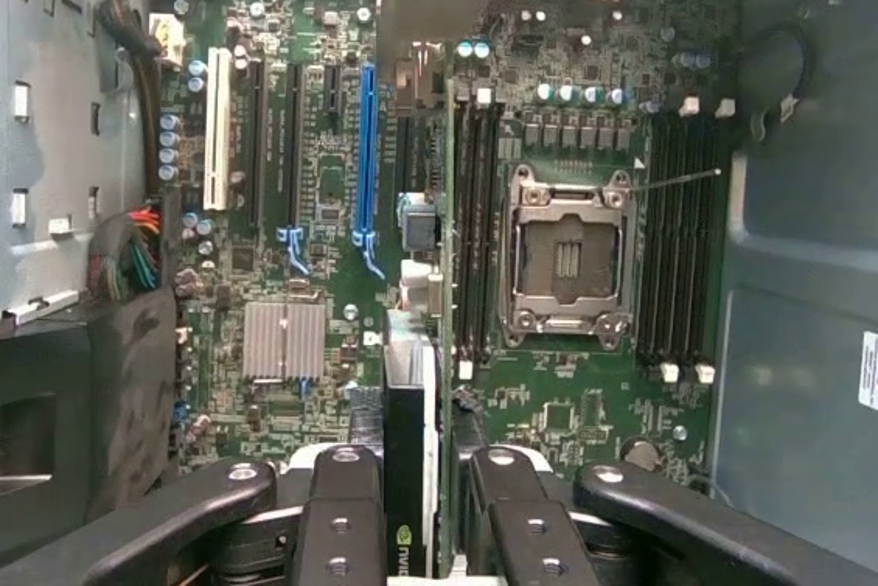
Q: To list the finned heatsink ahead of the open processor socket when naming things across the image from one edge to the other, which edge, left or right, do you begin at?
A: left
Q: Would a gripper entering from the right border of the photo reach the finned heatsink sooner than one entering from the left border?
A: no
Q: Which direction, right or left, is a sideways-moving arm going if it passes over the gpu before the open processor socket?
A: right
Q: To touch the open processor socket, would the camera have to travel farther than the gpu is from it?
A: yes
